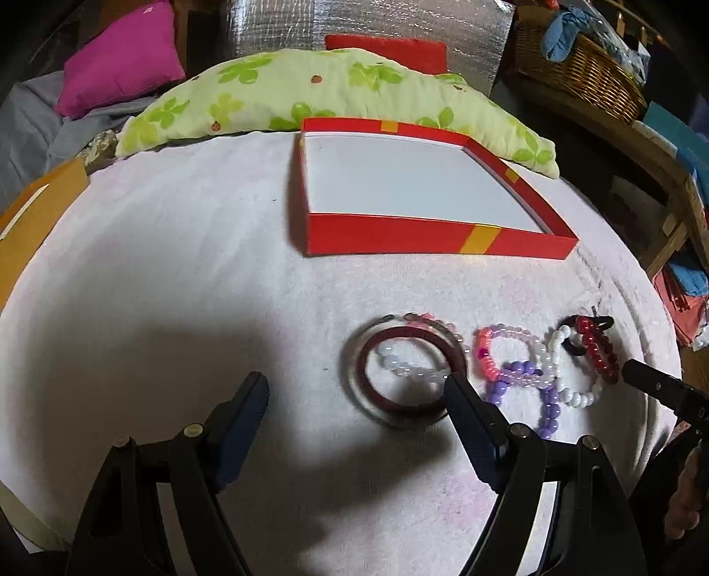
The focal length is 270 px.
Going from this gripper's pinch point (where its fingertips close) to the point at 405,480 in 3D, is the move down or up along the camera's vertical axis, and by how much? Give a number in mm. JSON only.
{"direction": "down", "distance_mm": 46}

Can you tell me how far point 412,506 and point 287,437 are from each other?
2.60 inches

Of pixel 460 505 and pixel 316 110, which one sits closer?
pixel 460 505

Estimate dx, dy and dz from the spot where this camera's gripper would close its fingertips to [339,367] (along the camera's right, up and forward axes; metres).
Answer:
(-0.007, 0.003, 0.003)

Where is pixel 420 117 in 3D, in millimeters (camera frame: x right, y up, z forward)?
(108, 304, 356)

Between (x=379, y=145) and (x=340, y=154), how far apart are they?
69mm

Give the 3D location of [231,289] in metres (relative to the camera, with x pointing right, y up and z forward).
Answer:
(-0.074, 0.009, 0.153)

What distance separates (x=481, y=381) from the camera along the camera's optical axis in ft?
0.44

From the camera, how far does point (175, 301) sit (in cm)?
14.2

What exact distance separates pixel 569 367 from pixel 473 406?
0.405 feet

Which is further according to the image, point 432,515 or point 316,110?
point 316,110

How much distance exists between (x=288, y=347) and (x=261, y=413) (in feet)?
0.14

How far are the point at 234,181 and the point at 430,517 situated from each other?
0.30 m

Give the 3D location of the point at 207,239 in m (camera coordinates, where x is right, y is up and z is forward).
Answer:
(-0.109, 0.048, 0.177)

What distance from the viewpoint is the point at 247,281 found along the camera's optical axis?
0.16m

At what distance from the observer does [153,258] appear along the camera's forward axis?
0.522ft

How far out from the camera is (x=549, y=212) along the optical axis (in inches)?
9.29

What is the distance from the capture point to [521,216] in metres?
0.26

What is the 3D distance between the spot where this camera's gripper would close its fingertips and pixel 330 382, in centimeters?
1.2

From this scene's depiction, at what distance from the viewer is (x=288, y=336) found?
0.14 m

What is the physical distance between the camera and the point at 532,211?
260 mm

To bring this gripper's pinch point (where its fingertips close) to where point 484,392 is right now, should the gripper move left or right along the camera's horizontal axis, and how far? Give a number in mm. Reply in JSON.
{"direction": "right", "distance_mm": 71}

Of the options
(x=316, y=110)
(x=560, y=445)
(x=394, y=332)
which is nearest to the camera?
(x=560, y=445)

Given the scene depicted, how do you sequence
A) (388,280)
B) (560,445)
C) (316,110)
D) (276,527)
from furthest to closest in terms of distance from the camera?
1. (316,110)
2. (388,280)
3. (276,527)
4. (560,445)

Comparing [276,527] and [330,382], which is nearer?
[276,527]

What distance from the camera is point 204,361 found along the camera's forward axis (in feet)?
0.40

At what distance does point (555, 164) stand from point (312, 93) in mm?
513
